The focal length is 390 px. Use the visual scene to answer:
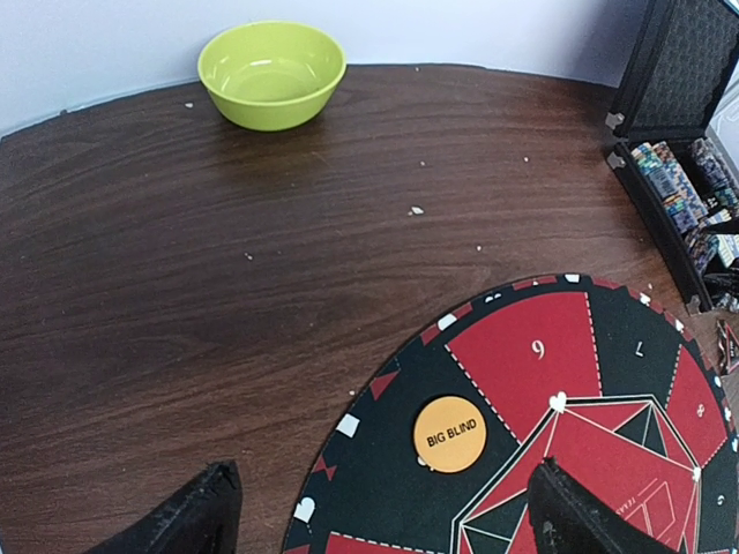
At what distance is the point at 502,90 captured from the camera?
1.227ft

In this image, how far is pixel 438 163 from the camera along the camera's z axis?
310 millimetres

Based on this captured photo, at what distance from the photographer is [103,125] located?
0.835 feet

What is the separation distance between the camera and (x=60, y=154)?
237 millimetres

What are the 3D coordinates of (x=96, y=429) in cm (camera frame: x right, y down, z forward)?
(-17.5, 8.7, 18.4)

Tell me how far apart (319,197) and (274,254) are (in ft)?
0.180

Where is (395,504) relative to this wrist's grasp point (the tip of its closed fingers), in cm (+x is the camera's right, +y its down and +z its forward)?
(0.8, 7.8, 11.6)

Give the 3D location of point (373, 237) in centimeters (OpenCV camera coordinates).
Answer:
(-0.5, -3.6, 27.2)

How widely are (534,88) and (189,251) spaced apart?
0.403 metres

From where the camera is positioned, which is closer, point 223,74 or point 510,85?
point 223,74

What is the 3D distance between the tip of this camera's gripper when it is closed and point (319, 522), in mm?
138

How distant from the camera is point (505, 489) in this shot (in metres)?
0.226

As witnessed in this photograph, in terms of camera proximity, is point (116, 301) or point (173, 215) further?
point (173, 215)

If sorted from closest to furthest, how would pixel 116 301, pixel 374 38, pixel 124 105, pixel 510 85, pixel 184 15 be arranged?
pixel 116 301
pixel 184 15
pixel 124 105
pixel 374 38
pixel 510 85

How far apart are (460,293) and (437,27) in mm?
270

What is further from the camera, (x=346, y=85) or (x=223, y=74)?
(x=346, y=85)

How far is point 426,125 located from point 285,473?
296 mm

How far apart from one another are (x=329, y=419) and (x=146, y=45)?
33.2cm

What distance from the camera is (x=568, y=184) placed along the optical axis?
1.127 ft

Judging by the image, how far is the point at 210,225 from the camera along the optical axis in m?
0.247

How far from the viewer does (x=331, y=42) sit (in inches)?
10.65

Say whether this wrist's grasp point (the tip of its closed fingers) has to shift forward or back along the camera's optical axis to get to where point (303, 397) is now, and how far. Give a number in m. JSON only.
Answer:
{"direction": "forward", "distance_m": 0.130}

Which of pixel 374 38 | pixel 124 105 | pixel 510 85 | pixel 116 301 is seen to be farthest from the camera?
pixel 510 85

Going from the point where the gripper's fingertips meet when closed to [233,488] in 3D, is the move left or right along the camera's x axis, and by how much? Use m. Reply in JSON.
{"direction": "left", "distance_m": 0.041}

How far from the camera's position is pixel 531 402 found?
252mm

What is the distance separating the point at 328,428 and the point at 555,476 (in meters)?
0.163

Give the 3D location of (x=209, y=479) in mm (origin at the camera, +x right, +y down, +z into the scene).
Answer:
(-41, 46, 80)
